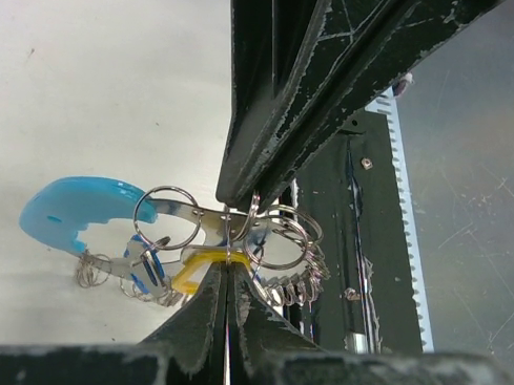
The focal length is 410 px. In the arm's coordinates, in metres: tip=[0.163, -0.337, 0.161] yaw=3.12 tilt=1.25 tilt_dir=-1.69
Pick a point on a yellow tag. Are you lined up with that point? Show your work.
Yellow tag: at (193, 270)
Where the gripper would land if it went straight down: (226, 269)
Error right in the picture ~ -0.013 m
Error up in the picture ~ -0.001 m
Picture right, in the arm's axes = (cos(yaw), sin(yaw)) = (cos(3.12), sin(3.12)) = (-1.000, 0.022)
Picture up, in the arm's axes = (-sin(yaw), cos(yaw)) = (-0.022, -1.000)
Move = error right * picture right + error up * picture up = -0.013 * (-1.000, 0.022) + (-0.001) * (-0.022, -1.000) = (0.013, 0.001) m
New position = tip + move = (0.163, -0.337) + (0.013, 0.001) = (0.176, -0.336) m
Distance to move = sqrt(0.013**2 + 0.001**2) = 0.013 m
Lined up (within 0.02 m)? 0.013 < 0.02, so yes
